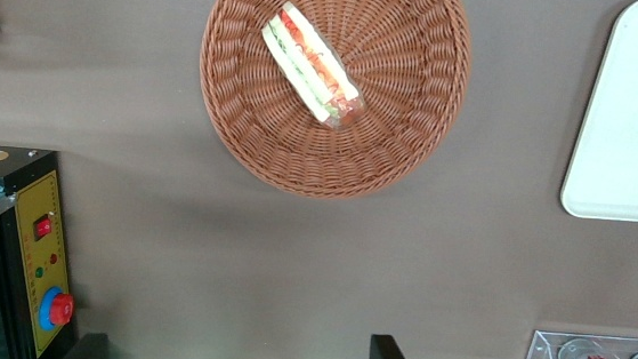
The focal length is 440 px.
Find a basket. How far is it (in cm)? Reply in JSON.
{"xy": [404, 120], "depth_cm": 53.9}
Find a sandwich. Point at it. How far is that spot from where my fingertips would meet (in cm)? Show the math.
Where the fingertips would meet: pixel (243, 341), depth ~ 16.3 cm
Sandwich: pixel (313, 65), depth ~ 45.5 cm
Forward = object depth - fingertip depth = 45.5 - 16.3 = 29.2 cm
Right of the fingertips ~ 5.1 cm
Down from the fingertips ~ -18.9 cm
Straight-line distance = sqrt(forward**2 + right**2 + down**2) = sqrt(29.2**2 + 5.1**2 + (-18.9)**2) = 35.2 cm
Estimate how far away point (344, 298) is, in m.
0.652
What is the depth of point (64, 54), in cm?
54.5
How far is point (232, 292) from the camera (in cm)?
65.7
